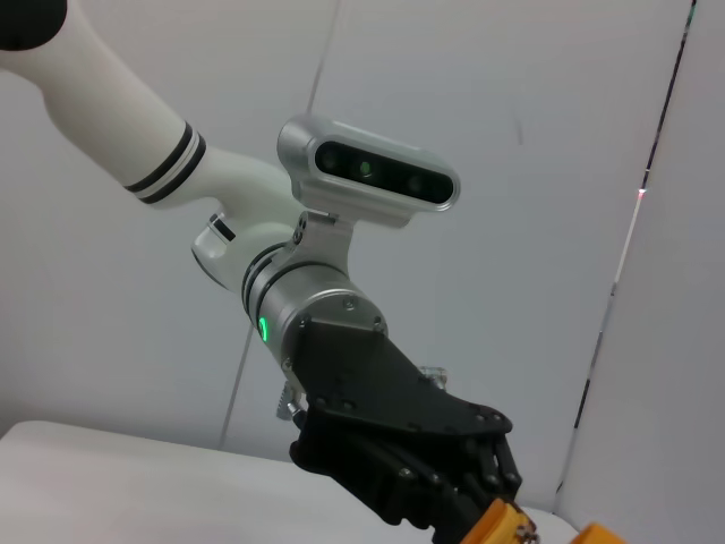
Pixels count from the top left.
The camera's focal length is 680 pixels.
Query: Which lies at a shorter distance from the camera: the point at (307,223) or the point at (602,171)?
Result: the point at (307,223)
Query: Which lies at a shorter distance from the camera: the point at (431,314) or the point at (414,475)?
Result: the point at (414,475)
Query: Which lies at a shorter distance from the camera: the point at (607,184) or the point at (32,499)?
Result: the point at (32,499)
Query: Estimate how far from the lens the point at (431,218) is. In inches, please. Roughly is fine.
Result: 32 inches
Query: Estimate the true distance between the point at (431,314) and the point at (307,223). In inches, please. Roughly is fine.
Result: 19 inches
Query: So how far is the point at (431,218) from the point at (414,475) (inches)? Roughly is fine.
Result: 22 inches
